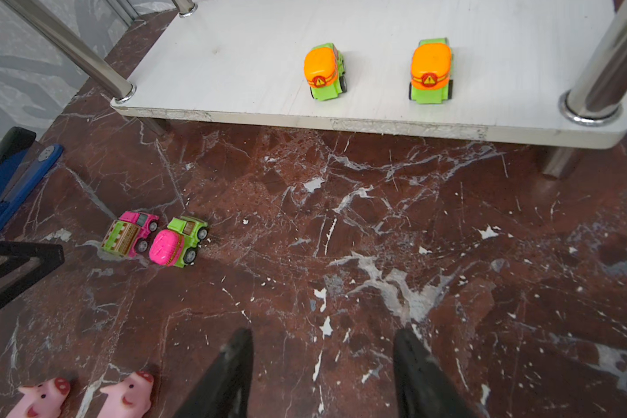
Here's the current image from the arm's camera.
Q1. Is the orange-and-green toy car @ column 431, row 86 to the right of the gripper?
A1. yep

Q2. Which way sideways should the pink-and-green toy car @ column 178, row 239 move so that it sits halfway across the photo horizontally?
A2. right

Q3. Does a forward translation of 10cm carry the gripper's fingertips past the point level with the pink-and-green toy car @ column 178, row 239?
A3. nope

